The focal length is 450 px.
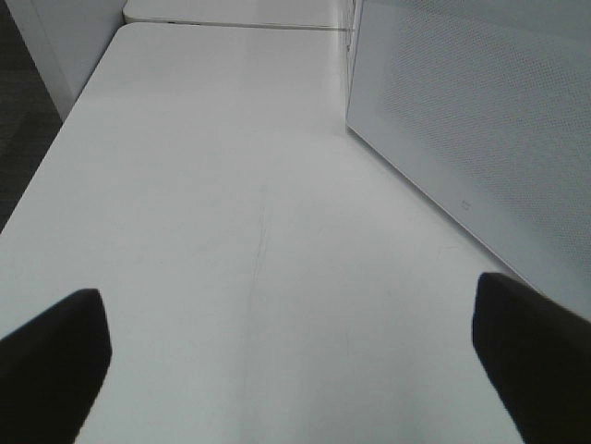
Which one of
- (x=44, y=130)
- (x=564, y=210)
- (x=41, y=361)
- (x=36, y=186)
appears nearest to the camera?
(x=41, y=361)

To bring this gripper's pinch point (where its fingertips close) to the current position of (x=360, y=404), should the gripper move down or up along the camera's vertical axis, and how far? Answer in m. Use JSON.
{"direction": "down", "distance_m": 0.123}

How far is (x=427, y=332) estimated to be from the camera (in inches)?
15.40

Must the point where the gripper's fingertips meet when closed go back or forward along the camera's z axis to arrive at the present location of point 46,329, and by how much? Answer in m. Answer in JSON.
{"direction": "back", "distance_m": 0.026}

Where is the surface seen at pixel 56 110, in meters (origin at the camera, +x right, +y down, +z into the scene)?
(-0.351, -0.135, 0.681)

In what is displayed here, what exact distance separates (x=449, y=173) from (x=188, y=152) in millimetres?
297

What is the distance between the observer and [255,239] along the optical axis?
0.458 metres

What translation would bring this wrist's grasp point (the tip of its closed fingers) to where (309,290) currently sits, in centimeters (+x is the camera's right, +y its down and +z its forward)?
(1.5, 5.0, 29.8)

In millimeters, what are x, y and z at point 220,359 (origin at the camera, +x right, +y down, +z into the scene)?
(-60, 128, 374)

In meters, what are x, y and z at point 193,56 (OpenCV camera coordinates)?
(-0.152, -0.220, 0.696)

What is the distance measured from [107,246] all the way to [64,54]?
31.3cm

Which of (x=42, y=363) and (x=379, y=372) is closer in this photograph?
(x=42, y=363)

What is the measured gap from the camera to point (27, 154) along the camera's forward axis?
5.863 feet

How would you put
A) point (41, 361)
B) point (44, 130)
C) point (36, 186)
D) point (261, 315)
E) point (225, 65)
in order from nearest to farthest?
point (41, 361), point (261, 315), point (36, 186), point (225, 65), point (44, 130)

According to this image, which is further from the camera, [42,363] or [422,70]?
[422,70]

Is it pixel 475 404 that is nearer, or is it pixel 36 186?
pixel 475 404

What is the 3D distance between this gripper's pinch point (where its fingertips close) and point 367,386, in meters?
0.271

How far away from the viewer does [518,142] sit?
359mm

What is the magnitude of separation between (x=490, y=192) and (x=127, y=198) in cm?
36.6

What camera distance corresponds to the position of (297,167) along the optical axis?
530mm

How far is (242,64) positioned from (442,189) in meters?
0.366

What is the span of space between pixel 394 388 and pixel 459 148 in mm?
216

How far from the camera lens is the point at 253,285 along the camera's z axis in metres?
0.422

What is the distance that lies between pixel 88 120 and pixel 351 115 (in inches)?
13.20

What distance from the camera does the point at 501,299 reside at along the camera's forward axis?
107 millimetres

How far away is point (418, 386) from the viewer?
36.0cm

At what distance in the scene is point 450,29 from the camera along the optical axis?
376 mm
